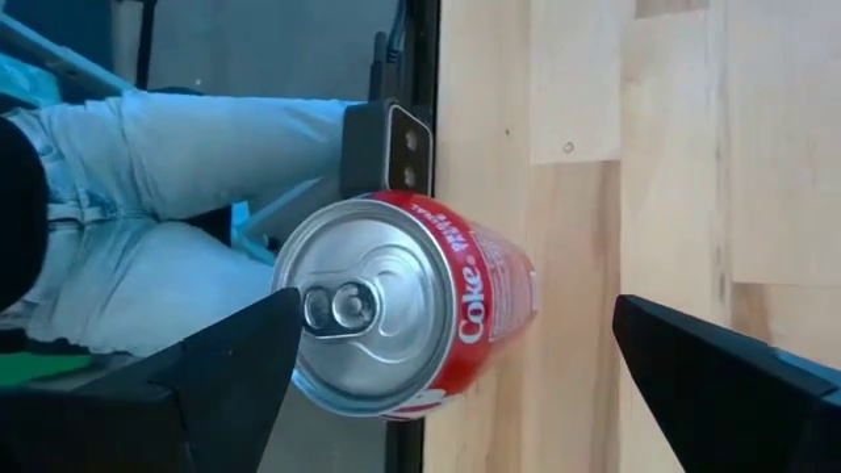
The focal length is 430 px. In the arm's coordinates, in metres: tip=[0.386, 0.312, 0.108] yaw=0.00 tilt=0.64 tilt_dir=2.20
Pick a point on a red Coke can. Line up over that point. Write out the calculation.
Red Coke can: at (393, 315)
Spot straight below the gripper: (468, 309)
Error right in the image ≈ -0.016 m
Error up in the image ≈ -0.001 m
Image right, in the arm's axes = (cos(yaw), sin(yaw)) = (cos(0.00), sin(0.00)) = (1.000, 0.000)
Image up, in the arm's axes = (-sin(yaw), cos(yaw)) = (0.000, 1.000)
Move = error right * image right + error up * image up = -0.016 * (1.000, 0.000) + (-0.001) * (0.000, 1.000) = (-0.016, -0.001) m
Goal = tip + move = (0.386, 0.312) + (-0.016, -0.001) = (0.370, 0.311) m
Distance to move = sqrt((-0.016)^2 + (-0.001)^2) = 0.016 m
Lined up to begin with (within 0.02 m)? 0.016 < 0.02, so yes
